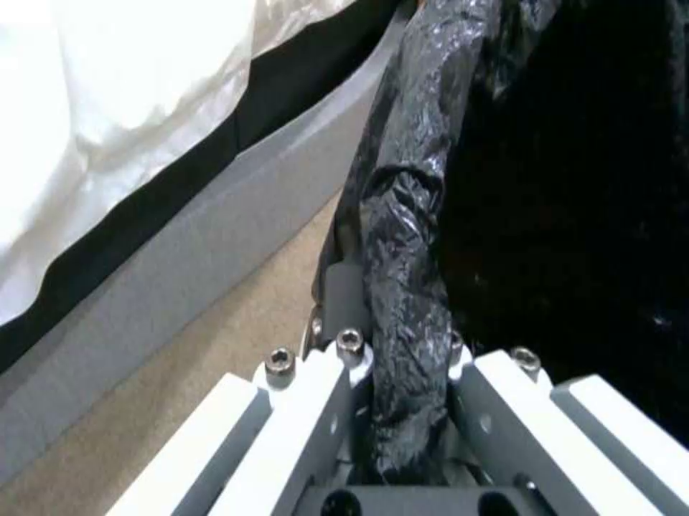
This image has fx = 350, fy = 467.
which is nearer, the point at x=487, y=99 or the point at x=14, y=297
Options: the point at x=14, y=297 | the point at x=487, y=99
the point at x=487, y=99
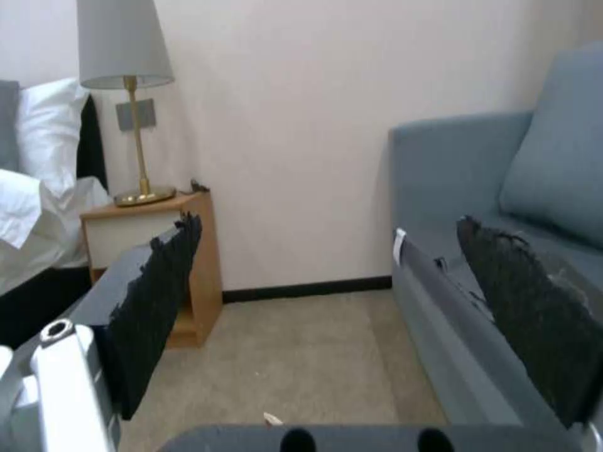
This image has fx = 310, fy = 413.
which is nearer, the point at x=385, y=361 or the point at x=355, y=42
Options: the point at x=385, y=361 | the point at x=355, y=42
the point at x=385, y=361
